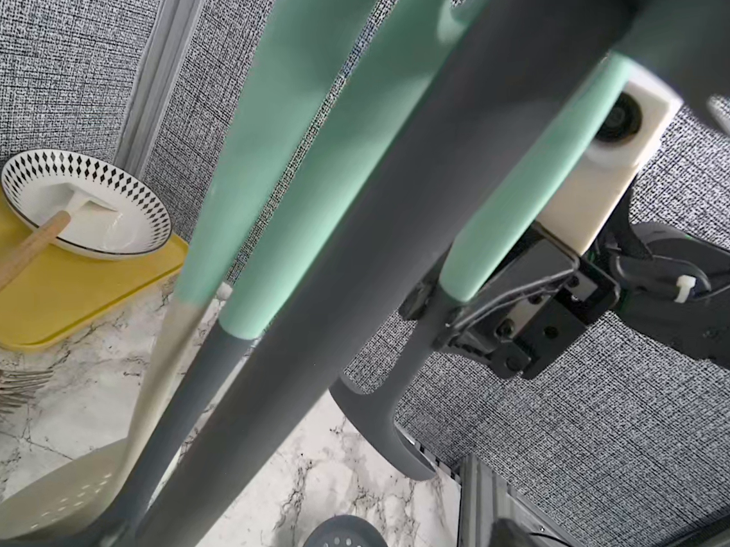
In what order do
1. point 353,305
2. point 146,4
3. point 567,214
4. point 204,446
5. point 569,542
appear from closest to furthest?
1. point 353,305
2. point 204,446
3. point 567,214
4. point 146,4
5. point 569,542

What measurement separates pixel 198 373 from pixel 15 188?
19.73 inches

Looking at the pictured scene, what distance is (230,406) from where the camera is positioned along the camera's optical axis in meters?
0.10

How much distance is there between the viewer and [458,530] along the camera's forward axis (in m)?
0.56

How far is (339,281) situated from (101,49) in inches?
24.16

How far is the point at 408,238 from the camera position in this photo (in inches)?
3.21

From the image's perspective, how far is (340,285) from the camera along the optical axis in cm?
8.6

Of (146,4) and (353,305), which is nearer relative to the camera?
(353,305)

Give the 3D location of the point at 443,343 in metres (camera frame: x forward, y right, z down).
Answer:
(0.192, 0.033, 0.029)

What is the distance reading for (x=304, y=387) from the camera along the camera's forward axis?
0.319 feet

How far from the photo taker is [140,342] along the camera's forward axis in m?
0.45

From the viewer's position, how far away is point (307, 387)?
0.319 feet

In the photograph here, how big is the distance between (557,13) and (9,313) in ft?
1.56

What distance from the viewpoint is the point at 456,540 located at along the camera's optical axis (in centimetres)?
54.4

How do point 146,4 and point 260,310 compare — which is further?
point 146,4

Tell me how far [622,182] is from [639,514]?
0.64 meters

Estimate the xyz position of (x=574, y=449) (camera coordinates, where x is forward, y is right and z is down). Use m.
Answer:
(0.650, 0.291, 0.235)

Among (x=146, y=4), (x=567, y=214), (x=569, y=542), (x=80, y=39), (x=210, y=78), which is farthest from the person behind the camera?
(x=569, y=542)

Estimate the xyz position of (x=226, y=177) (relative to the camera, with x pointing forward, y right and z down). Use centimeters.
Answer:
(9.7, -3.2, -2.1)

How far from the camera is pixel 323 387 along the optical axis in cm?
10.0

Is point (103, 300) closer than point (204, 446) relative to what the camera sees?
No

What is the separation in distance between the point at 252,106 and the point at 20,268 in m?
0.40
